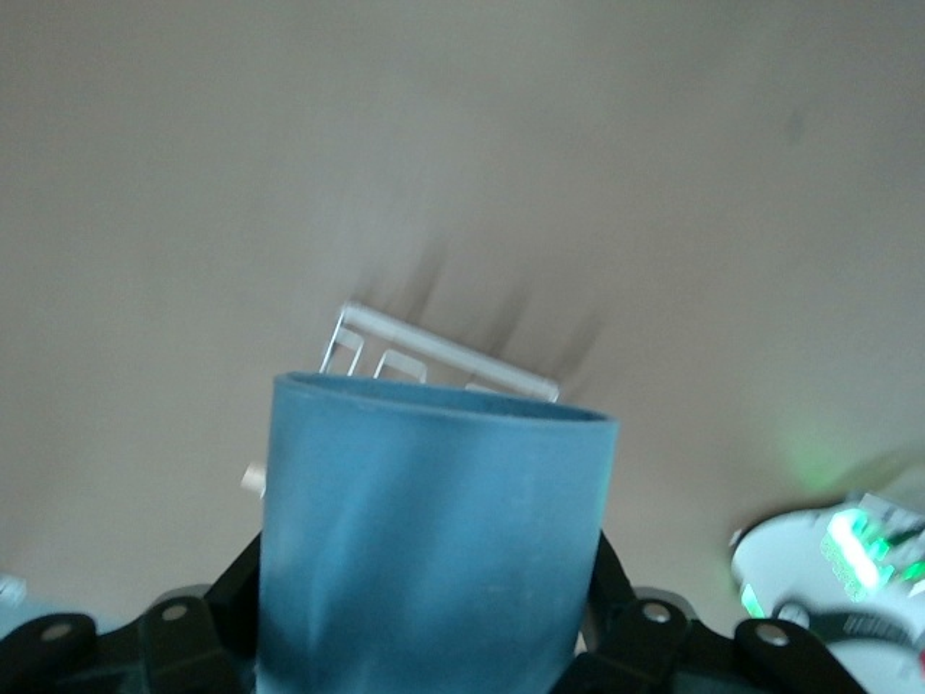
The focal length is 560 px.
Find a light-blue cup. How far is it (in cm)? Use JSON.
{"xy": [431, 513], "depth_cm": 10.3}
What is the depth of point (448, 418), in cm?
10.1
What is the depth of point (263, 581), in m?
0.115
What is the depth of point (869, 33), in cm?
38.3
